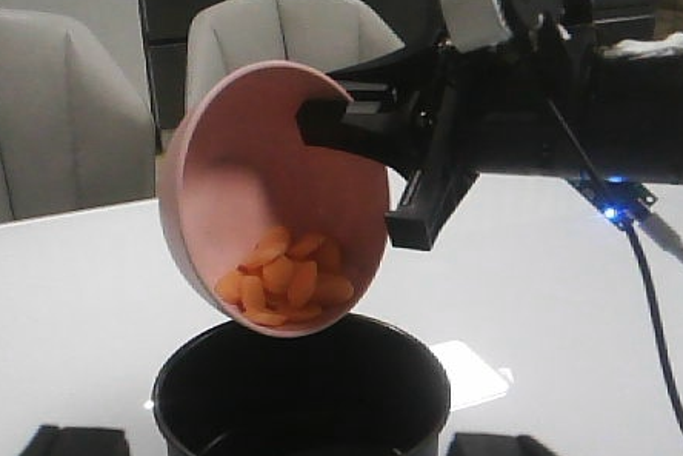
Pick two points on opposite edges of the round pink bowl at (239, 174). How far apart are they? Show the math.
Physical size ≈ 12.7 cm
Edges: (215, 87), (333, 320)
Apparent size = √((333 - 215)² + (320 - 87)²) = 261 px
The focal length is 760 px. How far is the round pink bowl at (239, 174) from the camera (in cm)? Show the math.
Distance = focal length · physical size / apparent size = 760 · 12.7 / 261 = 37.0 cm
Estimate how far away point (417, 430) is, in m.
0.454
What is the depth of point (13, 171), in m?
1.208
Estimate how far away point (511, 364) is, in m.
0.586
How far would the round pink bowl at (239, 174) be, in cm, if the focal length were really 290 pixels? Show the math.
Distance = focal length · physical size / apparent size = 290 · 12.7 / 261 = 14.1 cm
